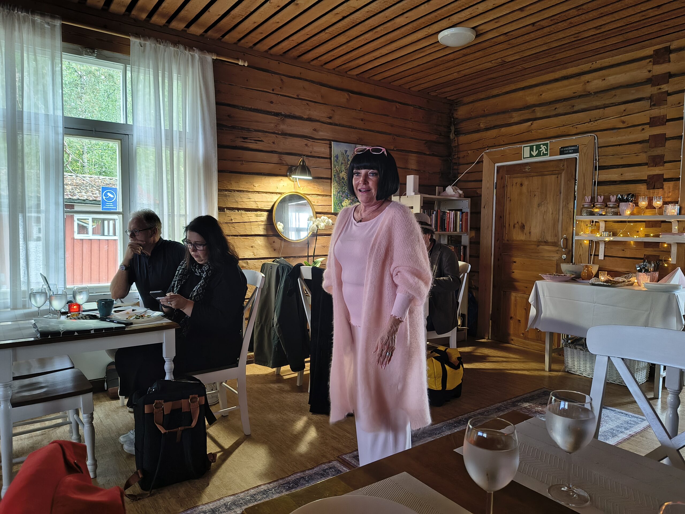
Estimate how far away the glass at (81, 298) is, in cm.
263.0
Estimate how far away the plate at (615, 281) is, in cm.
397.1
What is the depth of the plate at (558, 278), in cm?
413.0
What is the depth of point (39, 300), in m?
2.45
